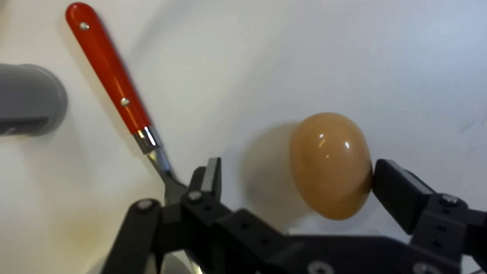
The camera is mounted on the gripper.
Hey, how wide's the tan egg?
Roughly 4.4 centimetres.
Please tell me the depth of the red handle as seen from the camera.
Roughly 17.0 centimetres.
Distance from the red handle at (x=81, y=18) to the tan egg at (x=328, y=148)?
Roughly 16.6 centimetres.
